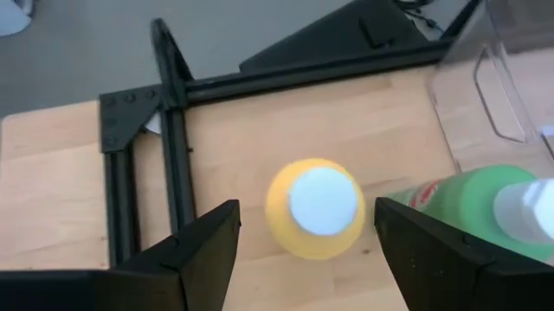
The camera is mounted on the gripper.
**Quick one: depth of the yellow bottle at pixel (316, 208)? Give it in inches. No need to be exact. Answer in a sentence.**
That's 4 inches.

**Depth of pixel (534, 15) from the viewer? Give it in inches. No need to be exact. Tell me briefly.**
Close to 11 inches.

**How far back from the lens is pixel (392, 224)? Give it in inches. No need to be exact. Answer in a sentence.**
I'd estimate 4 inches.

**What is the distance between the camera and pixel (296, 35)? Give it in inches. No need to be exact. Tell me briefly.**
Depth: 29 inches.

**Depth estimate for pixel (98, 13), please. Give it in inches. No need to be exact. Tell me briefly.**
About 53 inches from the camera.

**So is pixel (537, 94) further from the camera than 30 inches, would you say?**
no

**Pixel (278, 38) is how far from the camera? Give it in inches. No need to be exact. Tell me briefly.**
Estimated at 51 inches.

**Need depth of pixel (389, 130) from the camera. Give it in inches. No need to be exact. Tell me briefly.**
11 inches.

